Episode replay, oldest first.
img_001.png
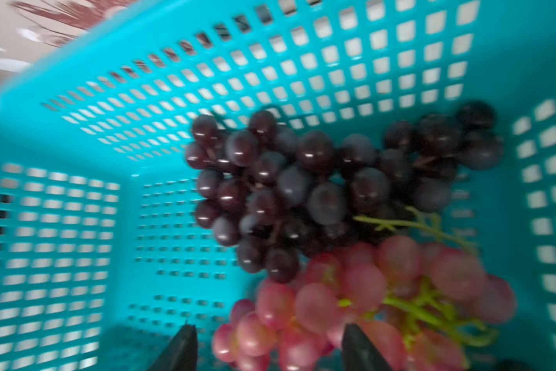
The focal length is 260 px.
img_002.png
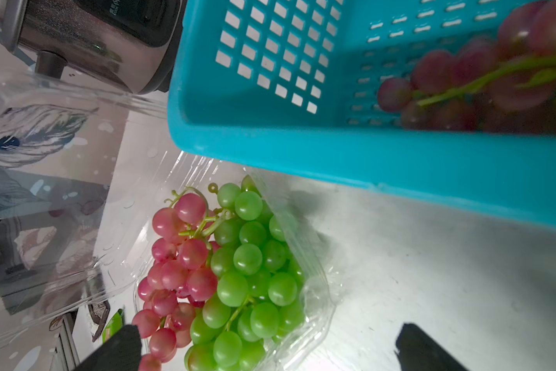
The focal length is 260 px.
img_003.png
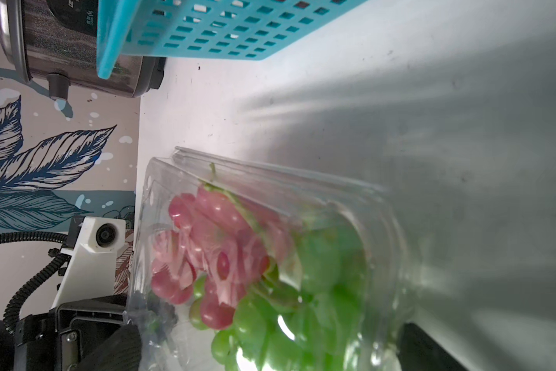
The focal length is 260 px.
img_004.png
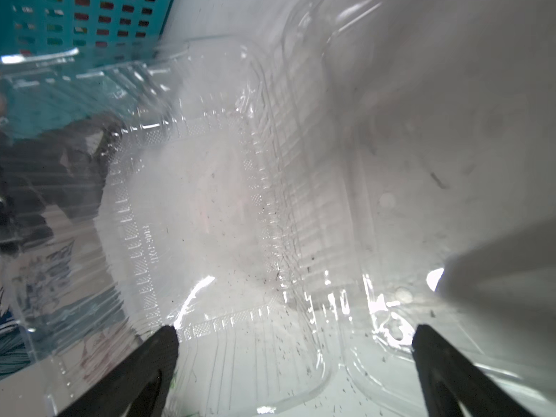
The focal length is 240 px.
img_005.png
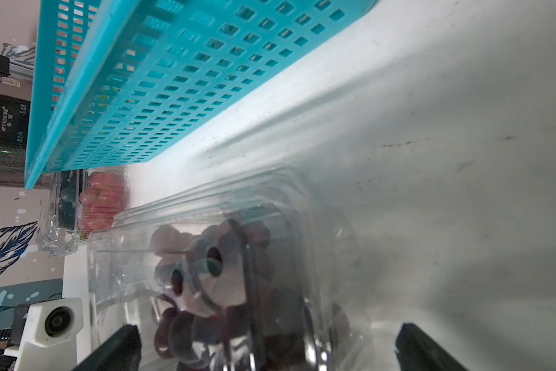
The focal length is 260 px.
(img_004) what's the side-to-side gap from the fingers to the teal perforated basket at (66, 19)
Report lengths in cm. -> left: 16.2
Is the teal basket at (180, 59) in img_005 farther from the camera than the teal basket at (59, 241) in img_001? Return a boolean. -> false
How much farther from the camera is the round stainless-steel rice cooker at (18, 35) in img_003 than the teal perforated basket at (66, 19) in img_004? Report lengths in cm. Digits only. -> 13.5
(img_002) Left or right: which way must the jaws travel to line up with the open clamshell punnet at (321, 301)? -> right
